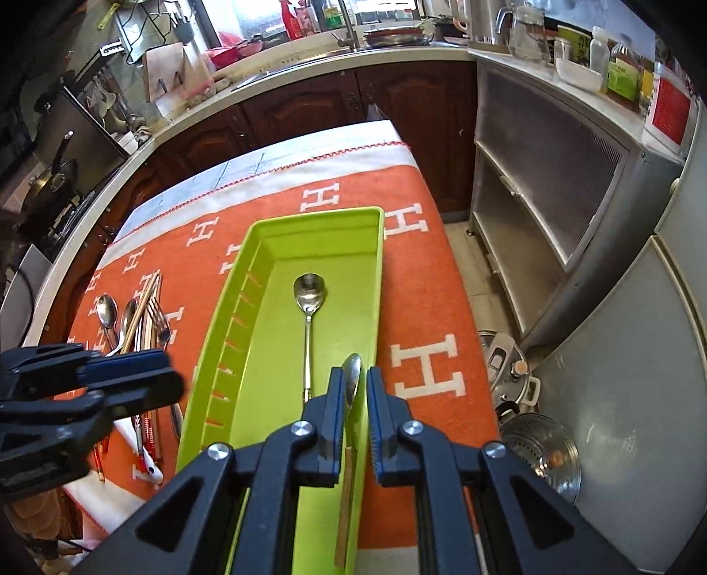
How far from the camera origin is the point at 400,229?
9.73 inches

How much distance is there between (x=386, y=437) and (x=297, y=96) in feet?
2.899

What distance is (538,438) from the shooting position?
0.434 meters

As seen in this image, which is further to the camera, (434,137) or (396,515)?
(434,137)

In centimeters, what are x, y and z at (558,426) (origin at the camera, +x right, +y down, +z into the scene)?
(45.8, 27.3, 43.3)

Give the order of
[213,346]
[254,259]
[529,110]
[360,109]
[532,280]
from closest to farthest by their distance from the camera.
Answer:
[213,346] < [254,259] < [529,110] < [532,280] < [360,109]

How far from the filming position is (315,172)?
1.112 ft

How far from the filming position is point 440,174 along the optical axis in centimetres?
88.8

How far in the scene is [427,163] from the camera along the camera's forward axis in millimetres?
851

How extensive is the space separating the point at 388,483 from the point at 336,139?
0.471 m

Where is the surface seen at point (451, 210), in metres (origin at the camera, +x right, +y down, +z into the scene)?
(0.407, -0.394, 1.035)

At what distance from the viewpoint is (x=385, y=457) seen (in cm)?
7.1

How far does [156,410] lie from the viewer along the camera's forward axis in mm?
193

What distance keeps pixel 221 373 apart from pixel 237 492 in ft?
0.419

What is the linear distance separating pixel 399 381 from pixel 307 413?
3.78 inches

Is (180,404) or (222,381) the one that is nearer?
(222,381)

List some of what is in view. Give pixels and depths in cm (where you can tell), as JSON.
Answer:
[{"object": "metal cabinet", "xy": [552, 176], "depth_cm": 40.6}, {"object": "wooden handle", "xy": [344, 508]}, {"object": "long metal spoon", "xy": [310, 290], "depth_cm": 21.4}, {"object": "floor", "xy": [482, 306], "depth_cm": 86.4}, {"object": "lime-green tray", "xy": [269, 239], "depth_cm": 23.1}]

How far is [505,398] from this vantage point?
1.900 feet
